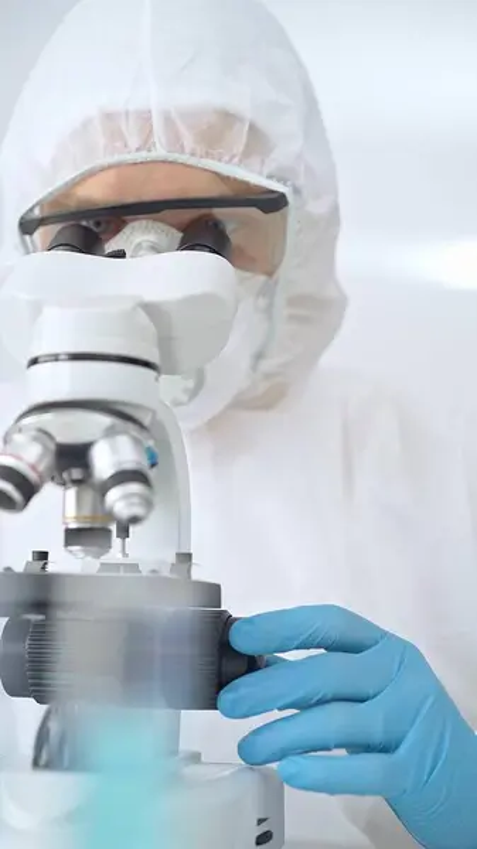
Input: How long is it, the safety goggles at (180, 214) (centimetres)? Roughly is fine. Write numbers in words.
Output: sixteen centimetres
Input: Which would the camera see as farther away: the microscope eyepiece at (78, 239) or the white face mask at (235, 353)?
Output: the white face mask
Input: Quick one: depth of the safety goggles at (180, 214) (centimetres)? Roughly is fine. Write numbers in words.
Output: eighty-one centimetres
